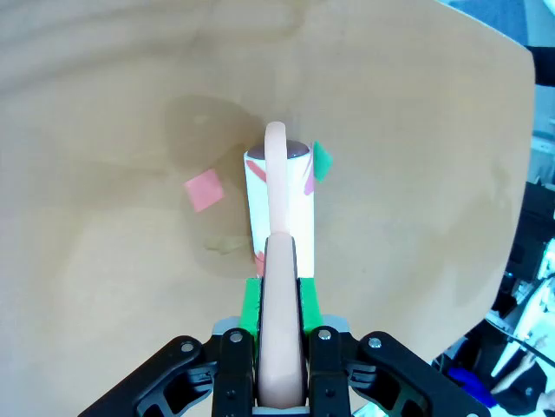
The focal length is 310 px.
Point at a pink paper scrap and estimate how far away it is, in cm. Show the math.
Location: (204, 188)
Edges: (189, 198), (220, 182)
Apparent span = √((220 - 189)² + (198 - 182)²) = 35 px
Physical span ≈ 2.4 cm
Depth = focal length · physical span / apparent span = 310 · 2.4 / 35 = 21.3 cm
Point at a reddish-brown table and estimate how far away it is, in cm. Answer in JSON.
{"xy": [416, 174], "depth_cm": 31.1}
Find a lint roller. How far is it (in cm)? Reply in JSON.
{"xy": [279, 204], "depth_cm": 16.0}
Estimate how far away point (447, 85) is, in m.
0.295
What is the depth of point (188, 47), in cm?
17.7
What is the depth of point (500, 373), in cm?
141.3
